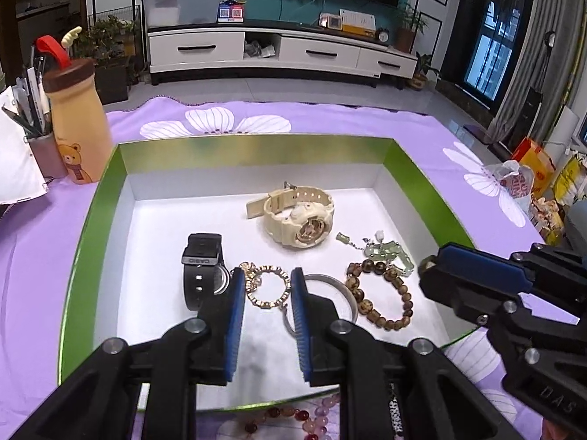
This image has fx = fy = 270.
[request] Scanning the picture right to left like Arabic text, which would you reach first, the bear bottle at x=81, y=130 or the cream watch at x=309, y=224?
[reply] the cream watch
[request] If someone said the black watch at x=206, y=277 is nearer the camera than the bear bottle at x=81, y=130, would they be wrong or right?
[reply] right
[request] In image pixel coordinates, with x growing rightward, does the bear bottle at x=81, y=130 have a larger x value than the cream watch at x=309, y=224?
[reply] no
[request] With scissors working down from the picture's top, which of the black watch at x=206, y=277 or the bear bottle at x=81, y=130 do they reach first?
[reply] the bear bottle
